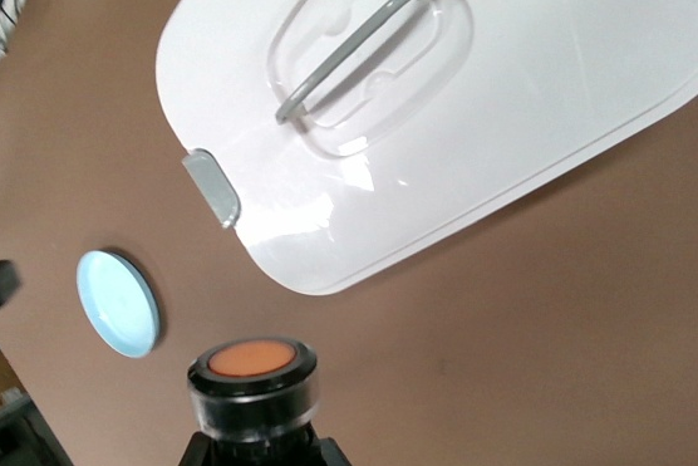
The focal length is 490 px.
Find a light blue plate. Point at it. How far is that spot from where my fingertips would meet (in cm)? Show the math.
Where the fingertips would meet: pixel (267, 457), depth ≈ 16.4 cm
Light blue plate: pixel (116, 297), depth ≈ 80.5 cm
Forward = object depth - fingertip depth = 80.5 - 16.4 = 64.1 cm
Right of the fingertips ≈ -29.3 cm
Down from the fingertips ≈ -3.3 cm
Distance = √(forward² + right² + down²) = √(64.1² + (-29.3)² + (-3.3)²) = 70.6 cm
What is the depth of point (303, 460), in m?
0.133
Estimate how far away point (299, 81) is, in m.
0.316
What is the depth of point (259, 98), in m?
0.335
